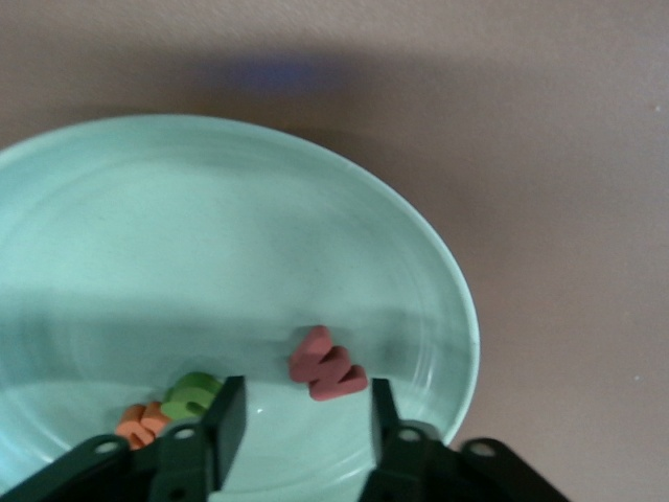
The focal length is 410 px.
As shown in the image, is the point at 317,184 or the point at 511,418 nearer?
the point at 317,184

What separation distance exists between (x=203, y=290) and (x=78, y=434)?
0.092 metres

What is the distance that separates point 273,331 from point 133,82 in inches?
3.97

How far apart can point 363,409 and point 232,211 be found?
0.106 meters

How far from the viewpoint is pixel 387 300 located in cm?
16.0

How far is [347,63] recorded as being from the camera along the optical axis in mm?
127

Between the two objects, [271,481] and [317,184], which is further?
[271,481]

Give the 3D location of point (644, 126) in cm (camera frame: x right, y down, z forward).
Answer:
(11.1, -4.6, 14.4)

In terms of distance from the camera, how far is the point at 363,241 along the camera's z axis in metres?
0.146

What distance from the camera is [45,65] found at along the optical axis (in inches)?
4.73

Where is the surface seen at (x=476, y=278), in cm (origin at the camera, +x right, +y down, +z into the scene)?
(5.7, 1.1, 16.7)

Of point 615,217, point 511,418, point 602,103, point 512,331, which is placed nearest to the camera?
point 602,103

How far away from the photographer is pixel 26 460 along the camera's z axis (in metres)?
0.165

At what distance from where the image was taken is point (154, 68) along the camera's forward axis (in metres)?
0.123

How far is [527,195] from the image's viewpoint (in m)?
0.152

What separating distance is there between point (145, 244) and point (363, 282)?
0.265 feet

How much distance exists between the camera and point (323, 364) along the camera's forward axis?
6.51 inches
